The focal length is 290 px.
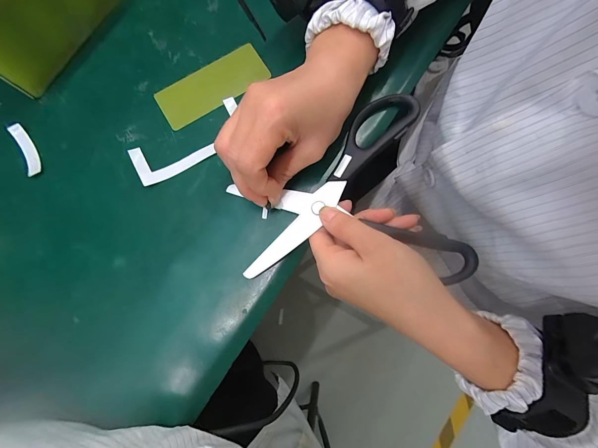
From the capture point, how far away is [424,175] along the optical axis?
294 millimetres

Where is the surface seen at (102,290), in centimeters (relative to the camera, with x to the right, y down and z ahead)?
(-15.3, 5.2, 22.6)

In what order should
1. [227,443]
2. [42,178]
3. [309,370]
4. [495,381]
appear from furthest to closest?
[309,370] → [42,178] → [227,443] → [495,381]

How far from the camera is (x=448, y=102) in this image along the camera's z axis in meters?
0.222

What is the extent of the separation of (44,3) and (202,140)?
0.147 m

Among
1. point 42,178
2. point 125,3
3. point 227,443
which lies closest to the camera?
point 227,443

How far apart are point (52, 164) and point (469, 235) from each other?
351 millimetres

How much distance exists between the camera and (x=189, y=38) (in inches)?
10.39

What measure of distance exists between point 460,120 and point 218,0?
238 mm

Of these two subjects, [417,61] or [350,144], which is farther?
[417,61]

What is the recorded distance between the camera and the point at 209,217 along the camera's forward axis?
234 mm

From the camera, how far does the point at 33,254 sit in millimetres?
230

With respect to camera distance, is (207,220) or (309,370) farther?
(309,370)

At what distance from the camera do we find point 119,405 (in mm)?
200

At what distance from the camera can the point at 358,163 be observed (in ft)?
0.744

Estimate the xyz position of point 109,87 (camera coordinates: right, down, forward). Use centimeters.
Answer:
(-16.5, -11.8, 25.2)

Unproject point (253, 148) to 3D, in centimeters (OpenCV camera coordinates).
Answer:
(-2.8, -4.6, 17.5)

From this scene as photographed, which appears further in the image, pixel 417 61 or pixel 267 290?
pixel 417 61

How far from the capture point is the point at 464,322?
6.56 inches

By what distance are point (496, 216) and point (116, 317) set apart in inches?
11.10

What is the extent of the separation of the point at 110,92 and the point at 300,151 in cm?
18.3

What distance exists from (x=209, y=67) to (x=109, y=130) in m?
0.102

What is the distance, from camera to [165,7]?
0.887 ft
